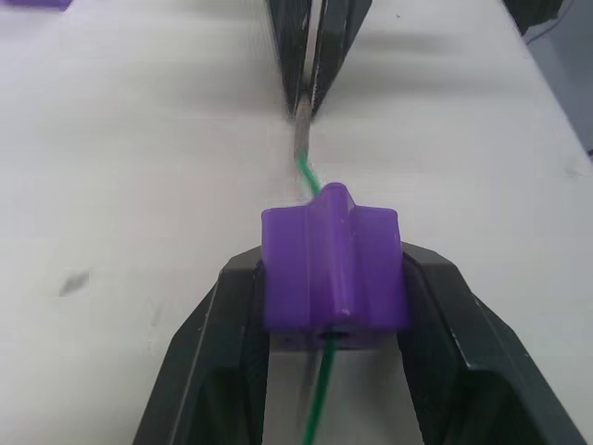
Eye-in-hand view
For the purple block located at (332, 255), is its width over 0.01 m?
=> yes
